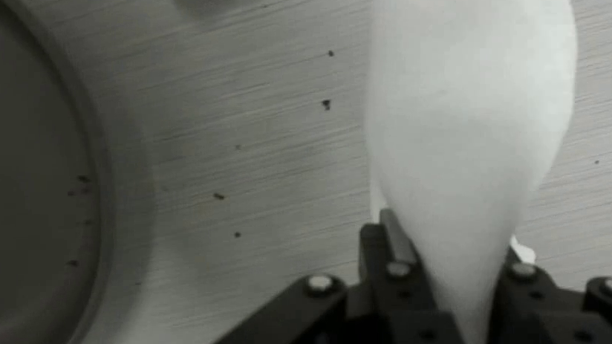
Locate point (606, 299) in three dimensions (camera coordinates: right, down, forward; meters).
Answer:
(0.064, 0.027, 0.114)

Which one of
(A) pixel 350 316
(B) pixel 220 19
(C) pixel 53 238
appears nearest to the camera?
(A) pixel 350 316

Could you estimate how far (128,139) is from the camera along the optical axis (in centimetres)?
35.4

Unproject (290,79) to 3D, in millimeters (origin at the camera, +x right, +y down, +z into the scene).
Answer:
(-9, -56, 334)

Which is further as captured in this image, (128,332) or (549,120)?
(128,332)

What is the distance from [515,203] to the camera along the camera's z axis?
0.129m

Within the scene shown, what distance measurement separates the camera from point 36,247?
14.71 inches

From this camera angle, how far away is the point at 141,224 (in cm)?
36.9

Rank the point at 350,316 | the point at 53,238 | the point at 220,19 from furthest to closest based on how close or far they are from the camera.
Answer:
the point at 53,238, the point at 220,19, the point at 350,316

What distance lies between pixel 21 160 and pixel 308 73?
19.4cm

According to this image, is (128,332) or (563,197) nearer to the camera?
(563,197)

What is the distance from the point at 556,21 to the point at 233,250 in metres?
0.277

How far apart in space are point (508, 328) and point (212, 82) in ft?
0.864

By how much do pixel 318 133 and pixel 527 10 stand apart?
0.222 metres

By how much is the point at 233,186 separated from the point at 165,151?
0.158ft

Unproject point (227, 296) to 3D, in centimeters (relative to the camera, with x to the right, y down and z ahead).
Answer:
(-5.4, 8.6, 37.7)

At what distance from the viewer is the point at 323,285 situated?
0.119 m

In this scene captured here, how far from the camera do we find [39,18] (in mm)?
339

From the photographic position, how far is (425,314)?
4.06 inches

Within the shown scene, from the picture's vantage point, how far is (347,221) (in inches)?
13.93

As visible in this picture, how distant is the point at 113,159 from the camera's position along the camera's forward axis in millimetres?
358

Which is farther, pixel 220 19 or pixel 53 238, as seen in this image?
pixel 53 238

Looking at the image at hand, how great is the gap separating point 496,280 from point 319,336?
45 mm
